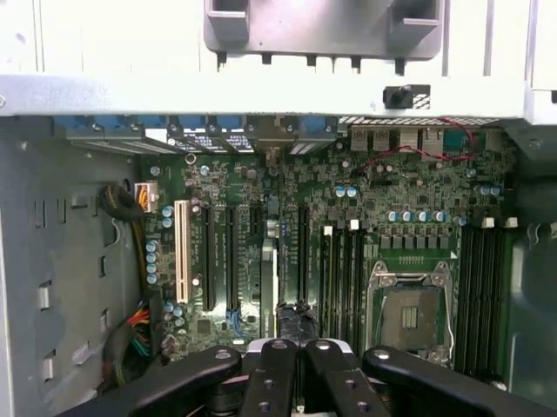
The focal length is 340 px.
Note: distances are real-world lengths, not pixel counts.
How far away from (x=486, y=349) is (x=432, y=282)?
0.084 metres

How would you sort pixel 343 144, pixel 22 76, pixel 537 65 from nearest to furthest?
pixel 22 76, pixel 343 144, pixel 537 65

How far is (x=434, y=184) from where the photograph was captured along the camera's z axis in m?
0.294

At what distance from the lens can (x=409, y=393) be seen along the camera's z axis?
9.1 cm

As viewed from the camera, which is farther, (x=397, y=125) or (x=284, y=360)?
(x=397, y=125)

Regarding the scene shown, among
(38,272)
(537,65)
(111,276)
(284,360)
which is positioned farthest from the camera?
(537,65)

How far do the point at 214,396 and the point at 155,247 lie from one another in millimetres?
214

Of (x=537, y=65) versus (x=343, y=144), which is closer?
(x=343, y=144)

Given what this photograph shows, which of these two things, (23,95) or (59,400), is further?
(59,400)

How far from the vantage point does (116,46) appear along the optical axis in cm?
29.8

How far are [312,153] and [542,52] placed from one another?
0.230 metres

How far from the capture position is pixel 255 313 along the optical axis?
0.299 m

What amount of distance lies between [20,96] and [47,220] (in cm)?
6.7

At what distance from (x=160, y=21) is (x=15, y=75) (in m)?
0.196

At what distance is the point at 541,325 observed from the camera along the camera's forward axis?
0.889 ft

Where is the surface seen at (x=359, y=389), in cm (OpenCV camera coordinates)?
(1.9, 4.2, 8.1)

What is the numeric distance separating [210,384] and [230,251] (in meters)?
0.205

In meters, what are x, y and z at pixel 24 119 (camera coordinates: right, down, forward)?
(-0.119, -0.044, 0.160)

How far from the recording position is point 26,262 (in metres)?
0.162

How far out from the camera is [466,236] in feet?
0.970

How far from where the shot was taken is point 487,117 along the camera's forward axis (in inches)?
5.60

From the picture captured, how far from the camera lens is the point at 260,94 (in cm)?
13.9

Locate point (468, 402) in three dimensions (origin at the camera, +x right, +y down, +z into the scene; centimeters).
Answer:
(4.4, 4.4, 7.8)
